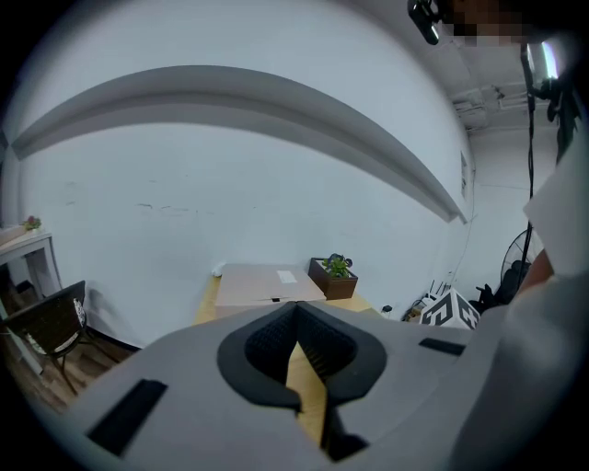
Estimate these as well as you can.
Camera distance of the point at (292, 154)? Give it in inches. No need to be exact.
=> Somewhere near 20 inches.
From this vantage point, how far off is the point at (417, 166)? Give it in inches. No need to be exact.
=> 25 inches from the camera.
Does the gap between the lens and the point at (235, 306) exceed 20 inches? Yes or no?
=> No.
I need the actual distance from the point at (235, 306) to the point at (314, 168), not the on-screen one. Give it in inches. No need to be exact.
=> Close to 23 inches.
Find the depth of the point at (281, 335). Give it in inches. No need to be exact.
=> It's roughly 3 inches from the lens.
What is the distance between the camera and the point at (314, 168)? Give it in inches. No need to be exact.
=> Estimated at 22 inches.
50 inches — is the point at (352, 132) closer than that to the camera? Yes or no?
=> Yes.
